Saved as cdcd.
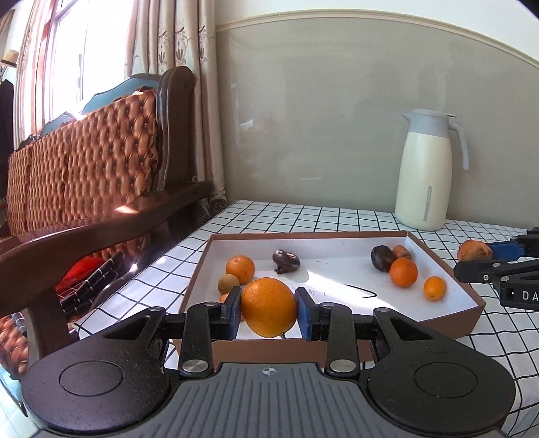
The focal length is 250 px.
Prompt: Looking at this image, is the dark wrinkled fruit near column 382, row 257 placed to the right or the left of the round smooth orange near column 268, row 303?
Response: Right

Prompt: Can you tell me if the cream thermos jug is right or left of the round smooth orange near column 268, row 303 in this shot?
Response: Right

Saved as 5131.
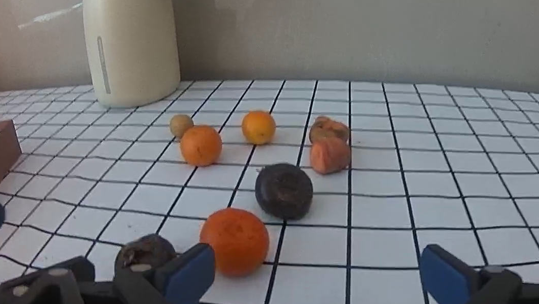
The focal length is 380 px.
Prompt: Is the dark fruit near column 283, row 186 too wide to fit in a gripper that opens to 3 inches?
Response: No

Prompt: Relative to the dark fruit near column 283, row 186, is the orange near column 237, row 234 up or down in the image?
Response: Down

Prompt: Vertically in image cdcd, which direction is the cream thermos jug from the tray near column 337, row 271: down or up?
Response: Up

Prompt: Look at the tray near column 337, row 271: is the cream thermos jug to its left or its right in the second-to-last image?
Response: Right

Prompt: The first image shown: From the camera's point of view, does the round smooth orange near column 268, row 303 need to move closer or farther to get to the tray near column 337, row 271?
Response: Farther

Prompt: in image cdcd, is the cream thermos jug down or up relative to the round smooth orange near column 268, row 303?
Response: Up

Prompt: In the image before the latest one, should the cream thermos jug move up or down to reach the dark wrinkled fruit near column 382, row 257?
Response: Down

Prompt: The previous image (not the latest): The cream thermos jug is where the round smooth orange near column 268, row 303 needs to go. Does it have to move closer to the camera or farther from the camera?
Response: Farther

